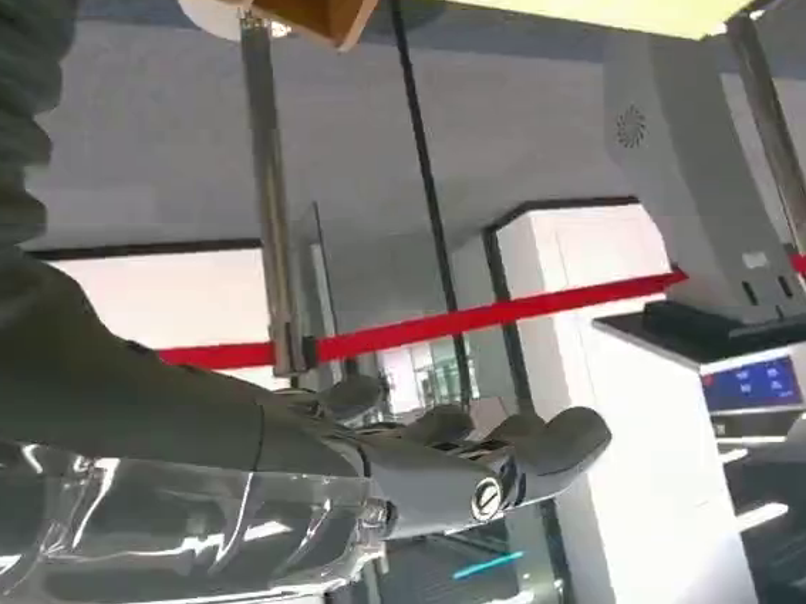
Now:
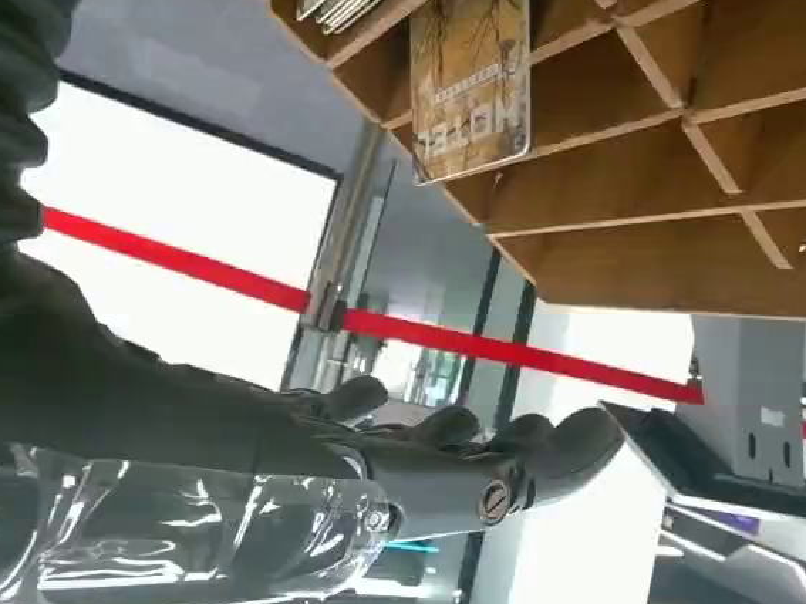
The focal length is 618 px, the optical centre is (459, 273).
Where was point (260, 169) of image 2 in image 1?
[191, 268]
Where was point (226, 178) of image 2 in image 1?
[161, 290]
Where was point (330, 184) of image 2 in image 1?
[256, 253]
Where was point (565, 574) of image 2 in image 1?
[647, 514]
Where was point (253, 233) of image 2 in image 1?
[211, 330]
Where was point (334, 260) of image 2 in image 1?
[283, 300]
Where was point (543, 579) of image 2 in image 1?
[629, 527]
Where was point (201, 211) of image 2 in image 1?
[150, 331]
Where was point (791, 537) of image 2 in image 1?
out of view
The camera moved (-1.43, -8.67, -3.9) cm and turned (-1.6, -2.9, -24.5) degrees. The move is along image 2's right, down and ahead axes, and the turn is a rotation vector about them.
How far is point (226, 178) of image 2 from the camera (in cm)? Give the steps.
Match in image 1: (161, 290)
Lens distortion: small
Corrected for the turn = (161, 290) rotated by (1.6, 2.9, 24.5) degrees = (220, 157)
Shift in y = 157 − 178 = -21 px
Pixels from centre = 157 − 273 = -116 px
Depth = (focal length × move down − pixels from centre × move ahead) / shift = (618 × (-8.67) − (-116) × (-3.9)) / (-21) = (-5358.06 − 452.4) / (-21) = -5810.46 / (-21) = 276.7 cm
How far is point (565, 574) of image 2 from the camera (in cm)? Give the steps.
Match in image 1: (647, 514)
Lens distortion: small
Corrected for the turn = (647, 514) rotated by (1.6, 2.9, 24.5) degrees = (564, 560)
Shift in y = 560 − 574 = -14 px
Pixels from centre = 560 − 273 = 287 px
Depth = (focal length × move down − pixels from centre × move ahead) / shift = (618 × (-8.67) − 287 × (-3.9)) / (-14) = (-5358.06 − (-1119.3)) / (-14) = -4238.76 / (-14) = 302.8 cm
